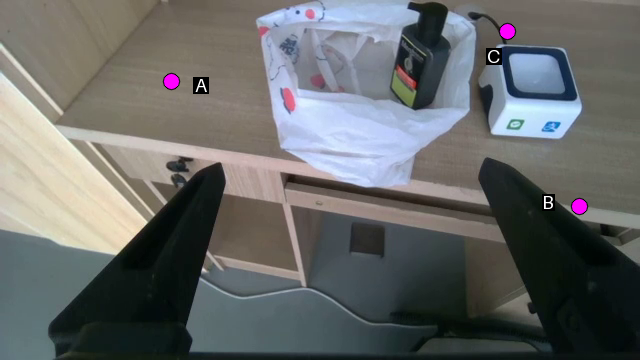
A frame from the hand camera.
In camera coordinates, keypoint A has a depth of 50.2cm.
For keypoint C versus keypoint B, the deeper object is keypoint C.
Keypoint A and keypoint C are 58.1cm apart.
